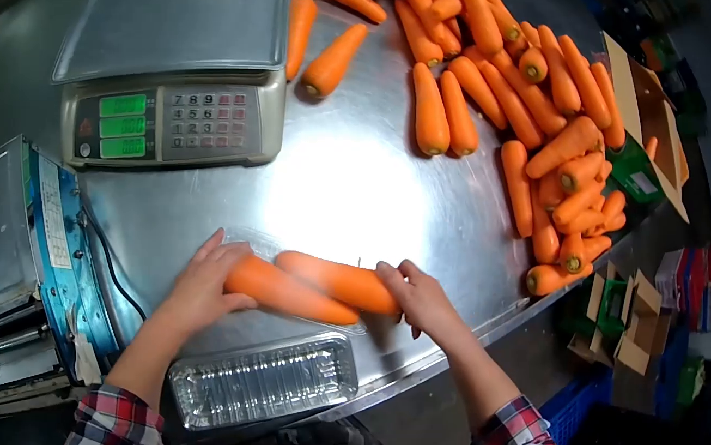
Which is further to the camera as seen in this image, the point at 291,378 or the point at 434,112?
the point at 434,112

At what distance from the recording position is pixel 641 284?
117.7 centimetres

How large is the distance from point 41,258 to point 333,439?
38.1cm

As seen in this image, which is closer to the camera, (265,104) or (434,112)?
(265,104)

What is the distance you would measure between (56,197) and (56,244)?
61mm

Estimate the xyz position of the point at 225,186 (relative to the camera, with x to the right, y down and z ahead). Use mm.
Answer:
(-187, -55, 459)

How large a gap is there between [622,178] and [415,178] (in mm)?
737

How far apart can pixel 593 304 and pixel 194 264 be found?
5.311ft

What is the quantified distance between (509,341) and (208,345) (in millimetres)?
1469

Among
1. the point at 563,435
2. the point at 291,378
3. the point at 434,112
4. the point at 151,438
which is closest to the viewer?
the point at 151,438

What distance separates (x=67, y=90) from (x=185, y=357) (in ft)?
1.399

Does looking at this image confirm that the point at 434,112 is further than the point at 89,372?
Yes

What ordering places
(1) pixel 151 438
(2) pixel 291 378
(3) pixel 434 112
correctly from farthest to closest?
(3) pixel 434 112
(2) pixel 291 378
(1) pixel 151 438

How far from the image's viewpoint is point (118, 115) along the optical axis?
357mm

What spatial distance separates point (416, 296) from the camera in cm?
38.5

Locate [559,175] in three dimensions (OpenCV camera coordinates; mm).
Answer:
(366, -90, 517)

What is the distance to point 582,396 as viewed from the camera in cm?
137.9

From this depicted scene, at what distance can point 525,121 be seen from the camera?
0.571 meters

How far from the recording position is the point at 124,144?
37.5 cm

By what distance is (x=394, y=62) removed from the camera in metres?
0.577

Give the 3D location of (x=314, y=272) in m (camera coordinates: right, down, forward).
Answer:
(-0.052, 0.063, 0.423)

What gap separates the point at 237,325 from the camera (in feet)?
1.394

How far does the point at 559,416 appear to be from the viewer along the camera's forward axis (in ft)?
4.485
